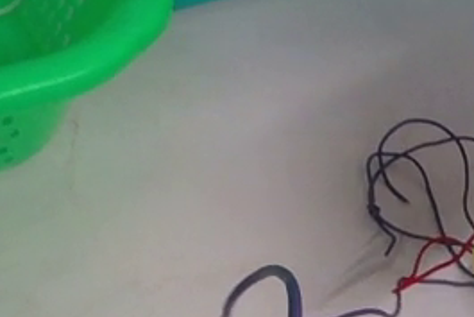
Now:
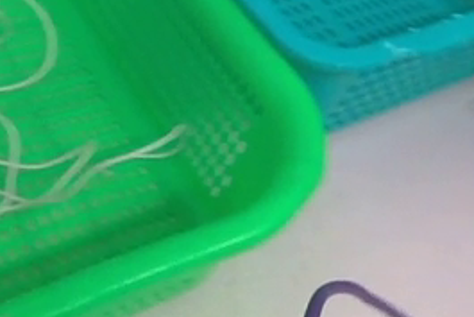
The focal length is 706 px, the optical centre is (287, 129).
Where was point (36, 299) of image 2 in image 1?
out of view
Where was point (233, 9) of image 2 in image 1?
out of view
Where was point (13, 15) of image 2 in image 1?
out of view
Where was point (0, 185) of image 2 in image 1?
out of view
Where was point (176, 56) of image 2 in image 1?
out of view
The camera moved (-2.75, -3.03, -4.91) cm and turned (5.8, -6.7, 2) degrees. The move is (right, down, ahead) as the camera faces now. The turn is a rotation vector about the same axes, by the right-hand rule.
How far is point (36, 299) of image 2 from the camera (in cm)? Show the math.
Match in image 1: out of view, so can't triangulate
Depth by eye ≈ 22.3 cm
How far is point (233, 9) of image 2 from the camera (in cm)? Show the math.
Match in image 1: out of view, so can't triangulate
Depth by eye ≈ 33.8 cm
